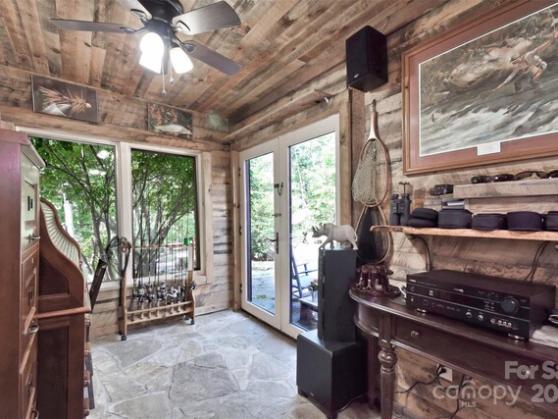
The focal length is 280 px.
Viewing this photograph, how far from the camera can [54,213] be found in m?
2.20

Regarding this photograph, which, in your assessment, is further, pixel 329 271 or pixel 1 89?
pixel 1 89

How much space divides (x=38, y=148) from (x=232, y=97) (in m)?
2.10

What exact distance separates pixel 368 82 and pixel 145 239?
3052 millimetres

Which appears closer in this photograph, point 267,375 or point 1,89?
point 267,375

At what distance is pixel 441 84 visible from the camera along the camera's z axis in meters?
1.62

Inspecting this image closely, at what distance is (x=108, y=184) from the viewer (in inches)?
134

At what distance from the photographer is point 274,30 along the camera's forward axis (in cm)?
215

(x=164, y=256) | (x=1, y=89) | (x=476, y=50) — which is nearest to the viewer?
(x=476, y=50)

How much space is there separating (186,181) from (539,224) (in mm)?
3657

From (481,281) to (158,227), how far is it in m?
3.44

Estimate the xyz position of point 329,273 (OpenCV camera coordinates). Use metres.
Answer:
(0.35, 0.43, 1.91)

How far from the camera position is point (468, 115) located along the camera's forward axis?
4.95 ft

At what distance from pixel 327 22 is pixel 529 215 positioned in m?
1.81

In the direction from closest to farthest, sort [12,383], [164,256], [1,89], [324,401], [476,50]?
1. [12,383]
2. [476,50]
3. [324,401]
4. [1,89]
5. [164,256]

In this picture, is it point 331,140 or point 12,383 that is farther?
point 331,140

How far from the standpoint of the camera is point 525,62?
4.25ft

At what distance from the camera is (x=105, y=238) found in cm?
337

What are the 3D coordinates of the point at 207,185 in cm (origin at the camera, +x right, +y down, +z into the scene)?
(-96, -32, 388)

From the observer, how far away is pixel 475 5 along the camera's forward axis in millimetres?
1480

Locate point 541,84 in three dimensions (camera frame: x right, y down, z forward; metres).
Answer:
(1.21, -0.57, 1.24)

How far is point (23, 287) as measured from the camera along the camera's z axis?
1.06m

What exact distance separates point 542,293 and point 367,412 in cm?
140
